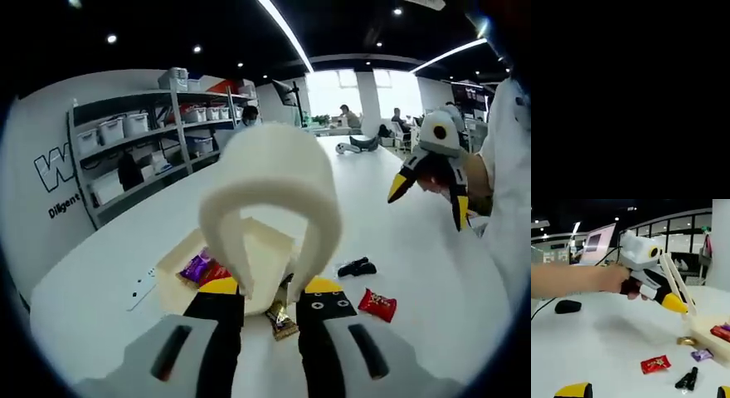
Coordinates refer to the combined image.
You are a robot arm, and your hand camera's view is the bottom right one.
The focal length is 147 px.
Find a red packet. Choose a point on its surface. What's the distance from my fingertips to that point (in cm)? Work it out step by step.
Where the fingertips would meet: pixel (664, 380), depth ≈ 12.8 cm
Red packet: pixel (655, 365), depth ≈ 23.1 cm
Ahead = object depth − fingertip depth = 23.1 − 12.8 = 10.3 cm
Right of the fingertips ≈ -0.7 cm
Down from the fingertips ≈ 1.6 cm
Straight-line distance = √(ahead² + right² + down²) = √(10.3² + (-0.7)² + 1.6²) = 10.4 cm
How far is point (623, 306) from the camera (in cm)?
50.6
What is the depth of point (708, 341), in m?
0.280
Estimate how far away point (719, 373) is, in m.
0.227
